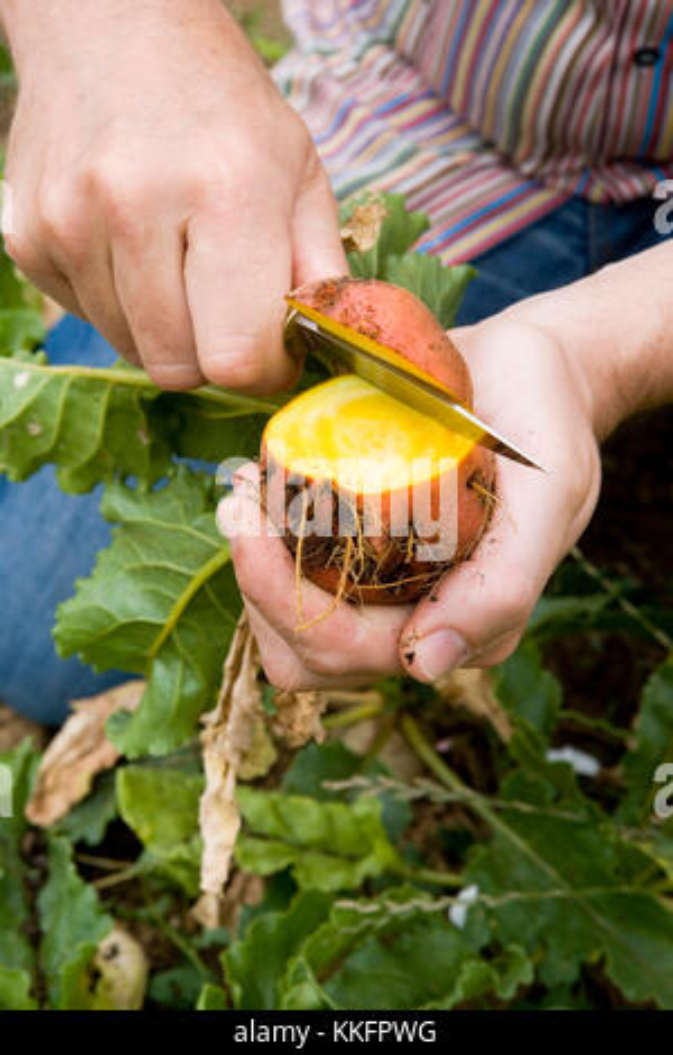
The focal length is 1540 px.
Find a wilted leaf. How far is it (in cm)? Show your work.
Position in the image: (227, 764)
Edges: (209, 925), (245, 618)
Size in pixels = √((245 − 209)² + (925 − 618)²) = 309 px
Actual size ≈ 9.9 cm
Depth = focal length × actual size ÷ size in pixels = 1540 × 9.9 ÷ 309 = 49.3 cm
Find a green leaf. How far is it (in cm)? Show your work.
Position in the image: (158, 609)
Edges: (149, 753), (178, 470)
Size in pixels = √((178 − 149)² + (753 − 470)²) = 284 px
Actual size ≈ 10.1 cm
Depth = focal length × actual size ÷ size in pixels = 1540 × 10.1 ÷ 284 = 54.8 cm
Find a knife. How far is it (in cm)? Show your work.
Position in the image: (398, 378)
Edges: (286, 299), (544, 470)
Size in pixels = √((544 − 286)² + (470 − 299)²) = 310 px
Actual size ≈ 8.0 cm
Depth = focal length × actual size ÷ size in pixels = 1540 × 8.0 ÷ 310 = 39.7 cm
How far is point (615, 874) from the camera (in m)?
0.590
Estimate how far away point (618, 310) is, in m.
0.503
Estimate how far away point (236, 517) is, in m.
0.440
